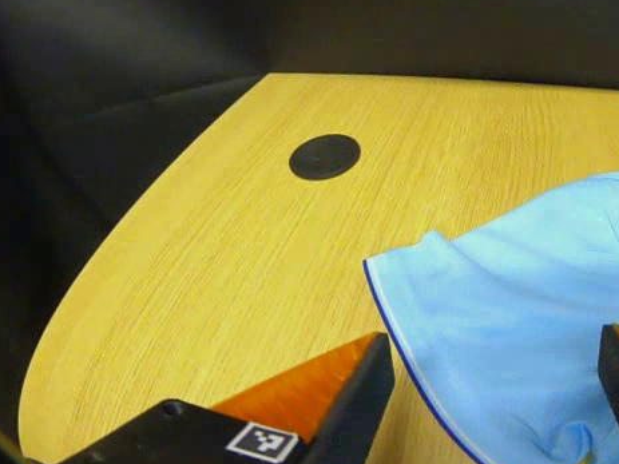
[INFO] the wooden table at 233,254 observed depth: 27.3cm
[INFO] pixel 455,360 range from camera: 17.8cm
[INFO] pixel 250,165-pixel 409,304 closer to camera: Pixel 409,304
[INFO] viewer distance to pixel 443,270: 21.4cm
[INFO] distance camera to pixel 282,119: 36.7cm
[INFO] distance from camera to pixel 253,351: 22.1cm
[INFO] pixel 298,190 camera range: 29.9cm
